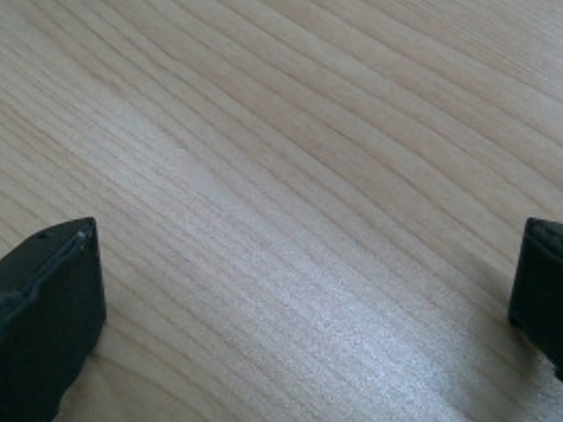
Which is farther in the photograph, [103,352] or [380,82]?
[380,82]

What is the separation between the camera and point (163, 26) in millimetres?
140

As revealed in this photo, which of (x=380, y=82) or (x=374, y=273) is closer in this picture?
(x=374, y=273)

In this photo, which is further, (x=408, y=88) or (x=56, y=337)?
(x=408, y=88)

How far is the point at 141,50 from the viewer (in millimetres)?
135

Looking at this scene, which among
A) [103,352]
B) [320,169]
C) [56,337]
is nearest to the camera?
[56,337]

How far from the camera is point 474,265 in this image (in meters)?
0.106

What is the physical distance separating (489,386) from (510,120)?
7.1 centimetres

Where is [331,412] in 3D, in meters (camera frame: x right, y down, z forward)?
(0.010, 0.040, 0.091)

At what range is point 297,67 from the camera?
0.133m

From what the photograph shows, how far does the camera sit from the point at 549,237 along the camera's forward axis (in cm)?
7.9

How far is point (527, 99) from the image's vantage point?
0.130 m

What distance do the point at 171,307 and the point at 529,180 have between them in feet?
0.303

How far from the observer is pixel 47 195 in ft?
0.367

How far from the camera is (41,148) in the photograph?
11.8 centimetres

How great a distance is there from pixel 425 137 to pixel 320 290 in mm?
51

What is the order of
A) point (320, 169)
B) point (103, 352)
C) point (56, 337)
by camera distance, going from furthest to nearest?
point (320, 169) → point (103, 352) → point (56, 337)

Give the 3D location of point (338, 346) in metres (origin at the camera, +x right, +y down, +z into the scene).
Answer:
(0.012, 0.028, 0.097)

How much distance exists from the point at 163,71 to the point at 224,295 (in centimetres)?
6.9

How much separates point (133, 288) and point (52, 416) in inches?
1.43

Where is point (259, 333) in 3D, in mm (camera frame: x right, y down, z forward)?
(-5, 26, 98)

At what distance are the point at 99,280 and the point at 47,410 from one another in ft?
0.079

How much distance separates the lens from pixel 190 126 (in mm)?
123
